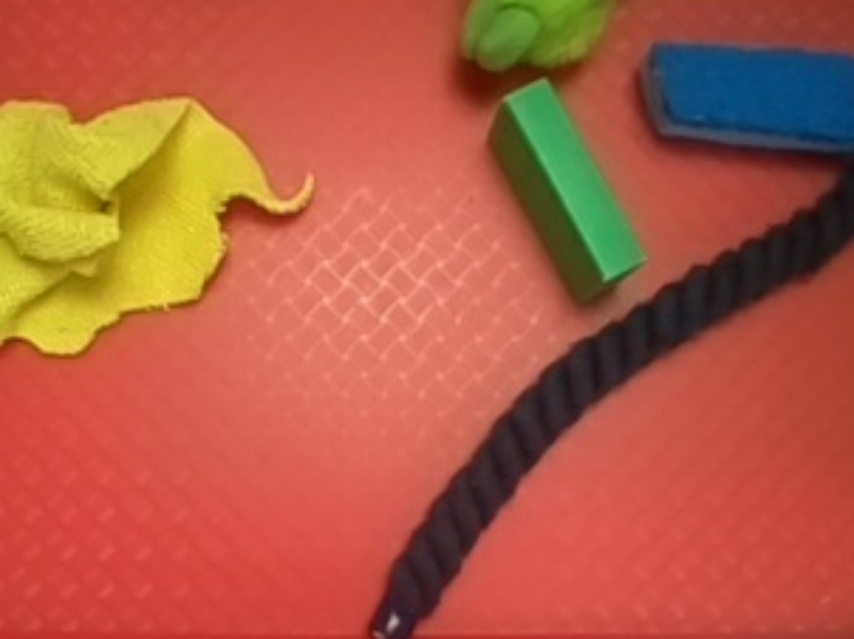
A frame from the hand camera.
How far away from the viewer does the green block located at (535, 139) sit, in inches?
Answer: 10.3 in
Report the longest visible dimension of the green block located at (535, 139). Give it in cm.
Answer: 6.1 cm
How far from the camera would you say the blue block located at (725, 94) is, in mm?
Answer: 273 mm
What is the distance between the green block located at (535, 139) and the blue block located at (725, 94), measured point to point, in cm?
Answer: 6.3 cm
